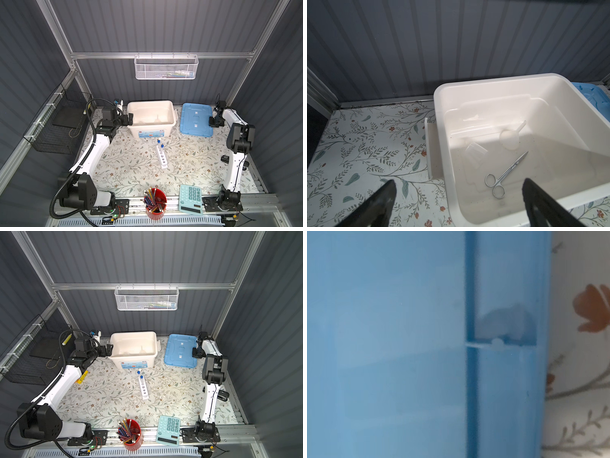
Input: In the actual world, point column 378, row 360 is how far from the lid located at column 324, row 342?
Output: about 18 millimetres
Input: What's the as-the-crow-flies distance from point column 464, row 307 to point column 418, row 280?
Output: about 16 millimetres
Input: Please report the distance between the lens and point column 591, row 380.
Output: about 92 millimetres
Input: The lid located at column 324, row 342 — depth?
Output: about 107 millimetres
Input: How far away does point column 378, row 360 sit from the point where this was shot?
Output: about 103 millimetres
